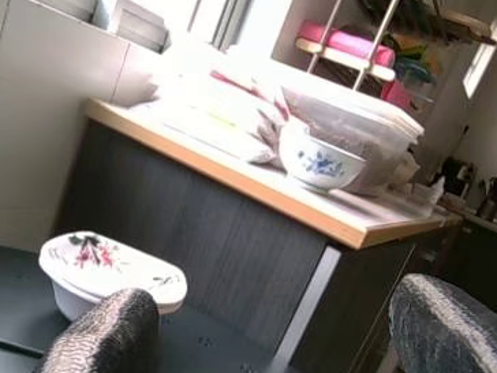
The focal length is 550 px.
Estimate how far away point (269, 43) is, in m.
1.094
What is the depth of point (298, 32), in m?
1.137
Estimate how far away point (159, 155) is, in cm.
72.1
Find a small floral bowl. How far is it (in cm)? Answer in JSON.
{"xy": [321, 167], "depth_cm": 69.0}
